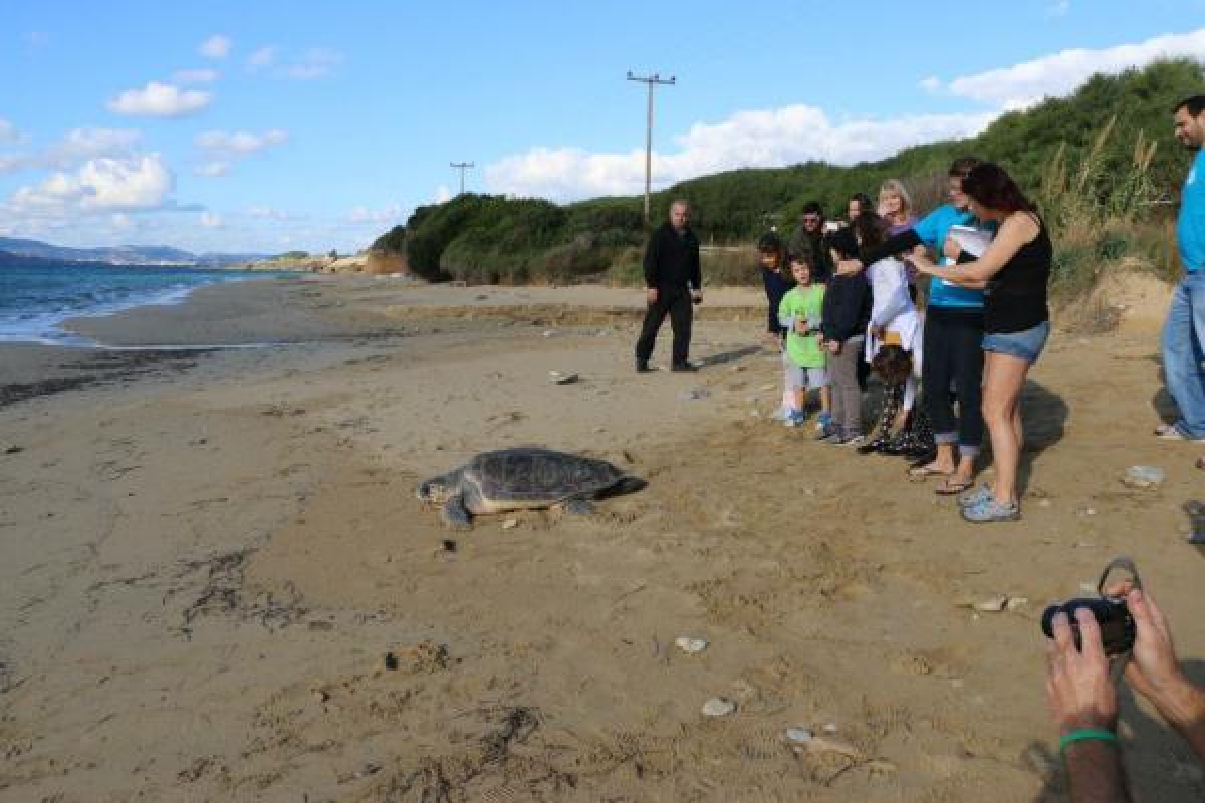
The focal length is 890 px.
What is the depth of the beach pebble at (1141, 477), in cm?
493.4
